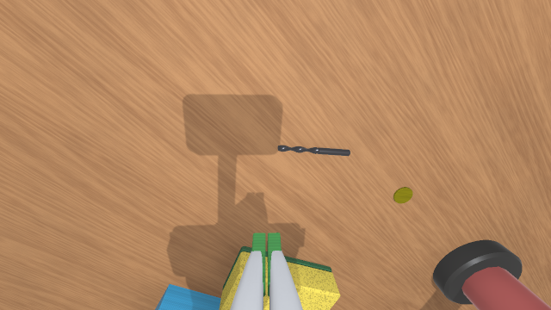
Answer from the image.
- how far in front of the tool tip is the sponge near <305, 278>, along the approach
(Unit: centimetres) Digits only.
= 4.3
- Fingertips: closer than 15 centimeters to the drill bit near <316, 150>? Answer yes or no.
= yes
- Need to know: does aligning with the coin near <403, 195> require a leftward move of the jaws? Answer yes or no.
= no
